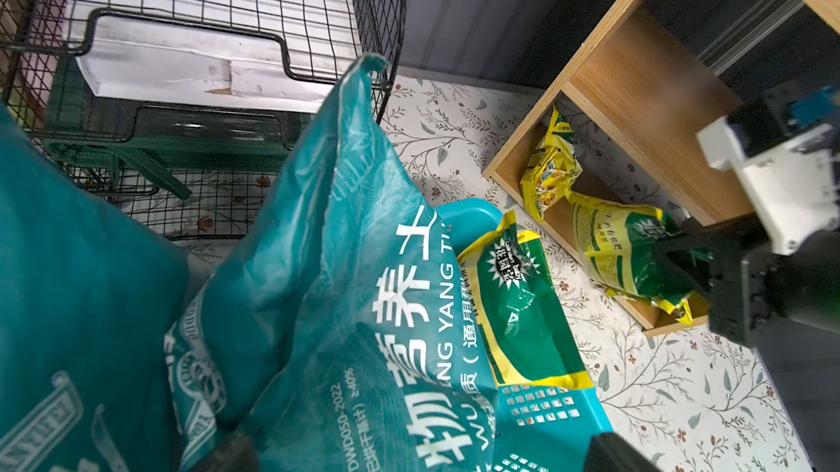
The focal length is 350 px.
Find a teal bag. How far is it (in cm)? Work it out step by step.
Location: (324, 334)
Opposite edges: (167, 349), (470, 302)
Size in pixels = √((470 − 167)² + (349 − 302)²) = 307 px
Real size ≈ 14.0 cm
Depth = focal length × real size / size in pixels = 350 × 14.0 / 307 = 16.0 cm
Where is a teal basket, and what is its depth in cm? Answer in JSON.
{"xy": [551, 421], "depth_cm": 33.9}
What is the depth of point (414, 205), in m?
0.170
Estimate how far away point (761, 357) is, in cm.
57.0
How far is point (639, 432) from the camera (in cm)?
43.4
